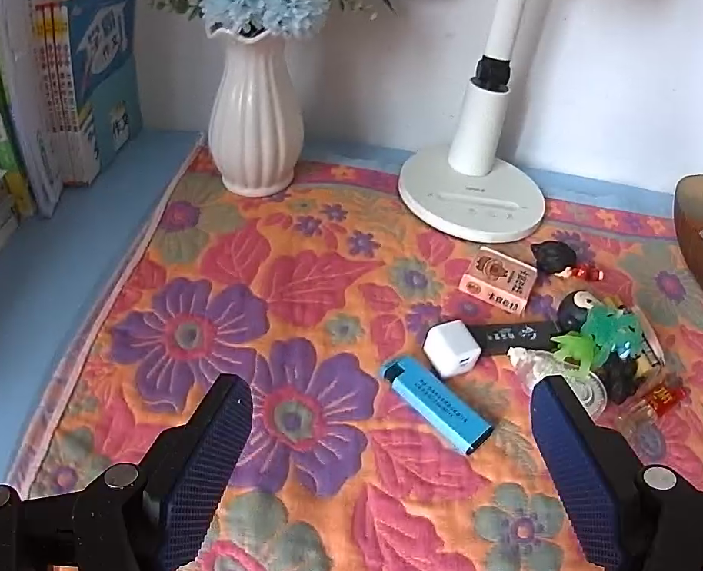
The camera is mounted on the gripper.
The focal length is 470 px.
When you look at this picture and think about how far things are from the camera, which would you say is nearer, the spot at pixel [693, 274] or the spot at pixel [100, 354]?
The spot at pixel [100, 354] sits closer.

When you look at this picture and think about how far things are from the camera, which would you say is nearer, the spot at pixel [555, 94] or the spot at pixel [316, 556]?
The spot at pixel [316, 556] sits closer.

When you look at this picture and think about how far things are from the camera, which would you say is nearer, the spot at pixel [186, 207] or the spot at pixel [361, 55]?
The spot at pixel [186, 207] sits closer.

